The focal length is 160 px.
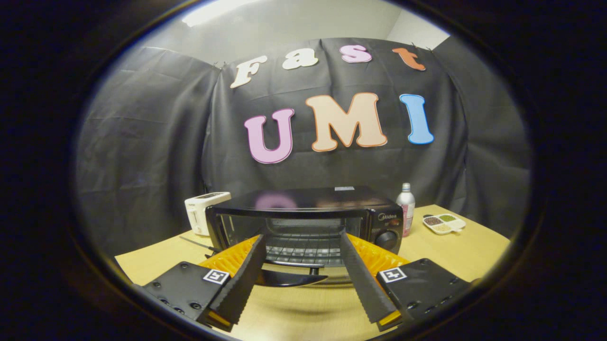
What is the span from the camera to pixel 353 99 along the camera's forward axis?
0.607m

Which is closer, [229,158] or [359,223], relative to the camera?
[359,223]

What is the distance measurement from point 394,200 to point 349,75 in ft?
2.409

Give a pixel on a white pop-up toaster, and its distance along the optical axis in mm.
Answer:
(200, 210), 445 mm

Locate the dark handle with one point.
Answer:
(289,278)

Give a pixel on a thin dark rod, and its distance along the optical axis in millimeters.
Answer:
(197, 243), 418 millimeters

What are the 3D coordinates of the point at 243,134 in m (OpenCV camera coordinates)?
(-0.354, -0.270, 0.789)

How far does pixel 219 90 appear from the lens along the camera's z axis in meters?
0.829

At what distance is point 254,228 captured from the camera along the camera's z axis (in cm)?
36.4

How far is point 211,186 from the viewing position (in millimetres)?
872

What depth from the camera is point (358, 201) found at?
24.1cm

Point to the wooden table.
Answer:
(450, 258)

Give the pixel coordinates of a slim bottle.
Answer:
[406, 208]

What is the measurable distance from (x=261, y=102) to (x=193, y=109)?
519 millimetres

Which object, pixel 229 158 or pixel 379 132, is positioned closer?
pixel 379 132

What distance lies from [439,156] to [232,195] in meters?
1.146

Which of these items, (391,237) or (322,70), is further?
(322,70)

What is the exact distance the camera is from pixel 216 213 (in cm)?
24.0

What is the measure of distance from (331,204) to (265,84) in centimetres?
88.8

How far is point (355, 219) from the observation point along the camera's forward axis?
0.218m

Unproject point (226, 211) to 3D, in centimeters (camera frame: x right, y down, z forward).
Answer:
(-13.9, 7.0, 23.8)

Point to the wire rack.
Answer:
(301, 246)

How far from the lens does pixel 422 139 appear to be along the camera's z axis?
55.3 centimetres
